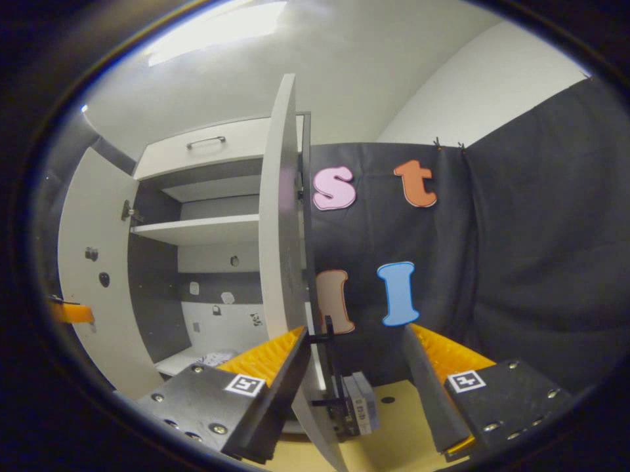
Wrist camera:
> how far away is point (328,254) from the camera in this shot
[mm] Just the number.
822
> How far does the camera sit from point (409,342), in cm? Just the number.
11.7
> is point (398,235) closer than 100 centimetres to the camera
Yes.
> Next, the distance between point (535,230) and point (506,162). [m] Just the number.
0.308
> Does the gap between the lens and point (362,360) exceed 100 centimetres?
No.
